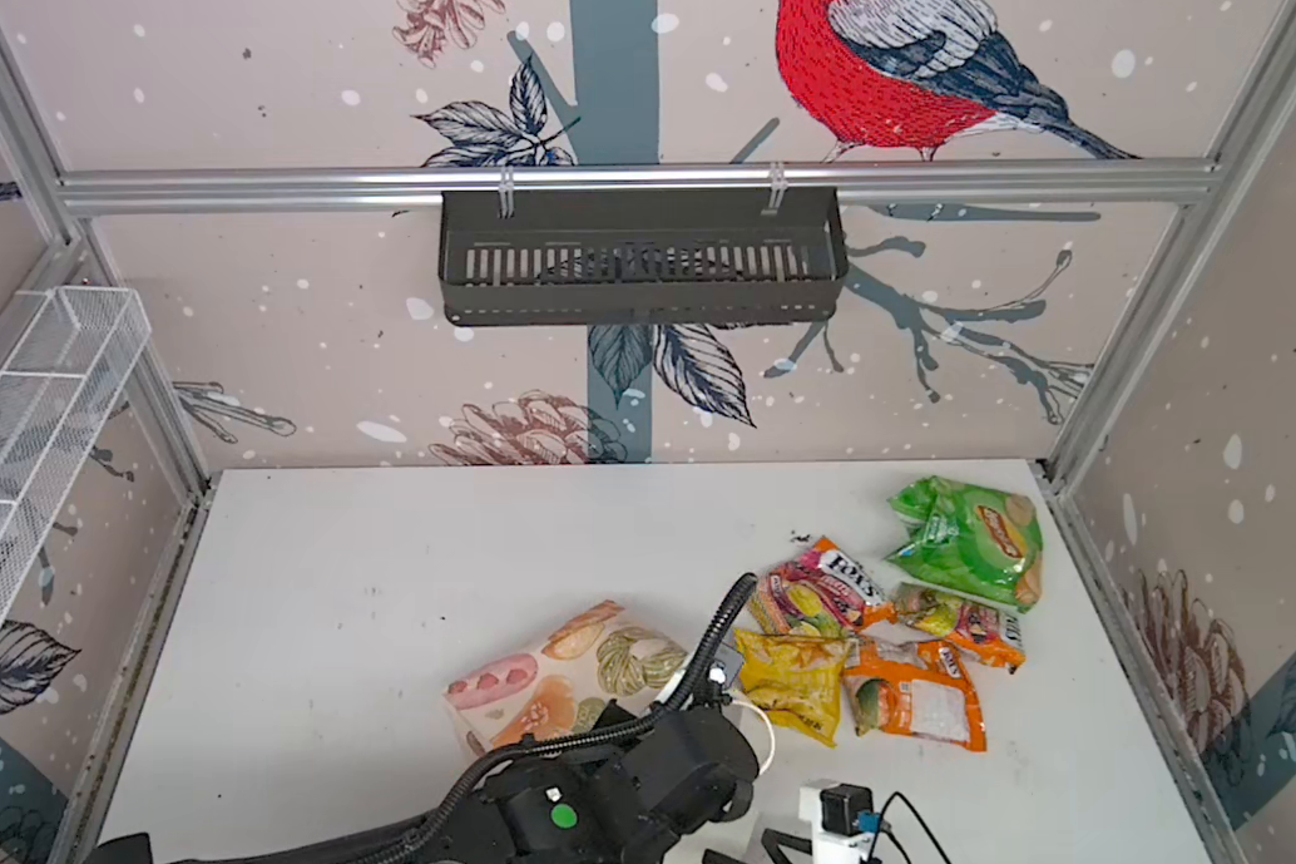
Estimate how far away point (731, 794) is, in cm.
55.1
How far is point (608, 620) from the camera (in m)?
0.91
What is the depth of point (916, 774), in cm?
95.3
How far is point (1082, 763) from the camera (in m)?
0.96
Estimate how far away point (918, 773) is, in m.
0.95
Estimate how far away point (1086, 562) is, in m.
1.19
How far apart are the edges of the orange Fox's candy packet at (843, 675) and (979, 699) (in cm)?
14.7
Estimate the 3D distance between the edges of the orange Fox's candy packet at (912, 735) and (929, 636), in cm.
13.1
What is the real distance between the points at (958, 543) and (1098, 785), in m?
0.29
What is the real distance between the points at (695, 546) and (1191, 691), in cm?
57.7
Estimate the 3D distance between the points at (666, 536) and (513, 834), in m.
0.67
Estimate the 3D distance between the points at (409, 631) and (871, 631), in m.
0.54
